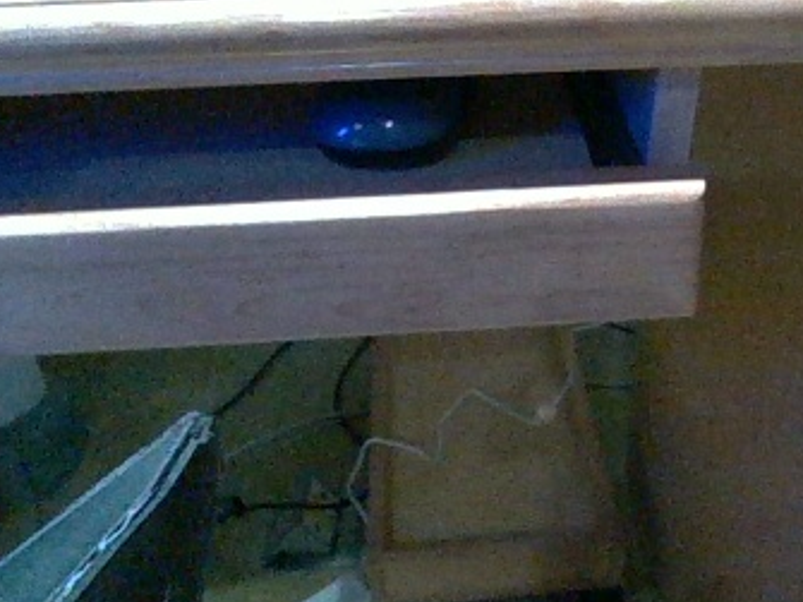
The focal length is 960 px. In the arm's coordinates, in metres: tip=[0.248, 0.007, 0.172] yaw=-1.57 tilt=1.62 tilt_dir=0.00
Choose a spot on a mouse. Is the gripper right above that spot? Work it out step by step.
Mouse: pixel (396, 123)
Where the gripper would land: (597, 539)
Gap right in the picture ≈ -0.048 m
Gap up in the picture ≈ 0.199 m
Picture right, in the arm's axes = (cos(yaw), sin(yaw)) = (cos(-1.57), sin(-1.57)) = (0.001, -1.000)
Picture up, in the arm's axes = (-sin(yaw), cos(yaw)) = (1.000, 0.001)
Move = gap right * picture right + gap up * picture up = -0.048 * (0.001, -1.000) + 0.199 * (1.000, 0.001) = (0.199, 0.048) m
Target = tip + move = (0.248, 0.007) + (0.199, 0.048) = (0.447, 0.055) m
Distance to move = sqrt(0.199^2 + 0.048^2) = 0.205 m
Lined up (within 0.02 m)? 0.205 >= 0.02, so no
